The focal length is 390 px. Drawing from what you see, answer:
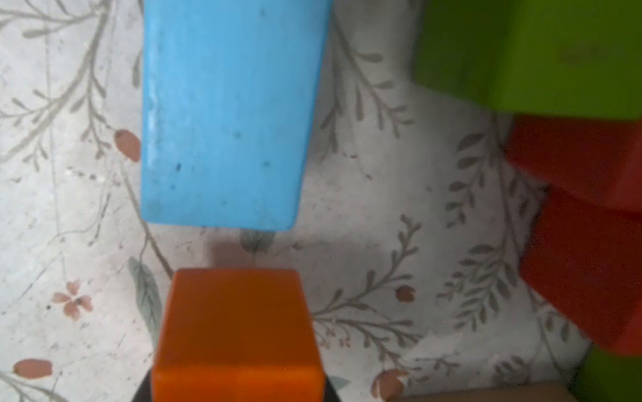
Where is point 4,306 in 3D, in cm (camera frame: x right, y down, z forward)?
(-8.5, 2.7, 9.2)

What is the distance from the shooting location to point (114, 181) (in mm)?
87

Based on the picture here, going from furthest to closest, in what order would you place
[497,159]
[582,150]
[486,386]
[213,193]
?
[486,386]
[497,159]
[582,150]
[213,193]

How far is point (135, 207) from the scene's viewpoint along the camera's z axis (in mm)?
91

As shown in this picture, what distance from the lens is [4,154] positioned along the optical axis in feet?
0.254

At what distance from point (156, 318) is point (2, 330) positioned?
0.042 meters

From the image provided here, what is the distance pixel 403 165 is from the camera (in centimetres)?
10.6

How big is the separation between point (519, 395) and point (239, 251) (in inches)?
4.08

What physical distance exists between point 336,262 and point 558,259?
5.7 cm

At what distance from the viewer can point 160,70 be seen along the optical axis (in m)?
0.056

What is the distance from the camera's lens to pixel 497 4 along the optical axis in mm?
70

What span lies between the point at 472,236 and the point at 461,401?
53 millimetres

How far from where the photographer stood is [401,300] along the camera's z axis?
4.88 inches

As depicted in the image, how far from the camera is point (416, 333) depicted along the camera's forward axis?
13.1 centimetres

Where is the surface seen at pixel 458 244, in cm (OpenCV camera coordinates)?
(3.7, 1.1, 12.1)

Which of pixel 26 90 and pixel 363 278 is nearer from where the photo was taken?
pixel 26 90

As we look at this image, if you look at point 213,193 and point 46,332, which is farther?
point 46,332

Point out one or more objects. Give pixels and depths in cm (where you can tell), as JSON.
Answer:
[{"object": "blue block", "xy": [238, 27]}, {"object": "small orange block", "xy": [238, 369], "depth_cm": 6.9}]
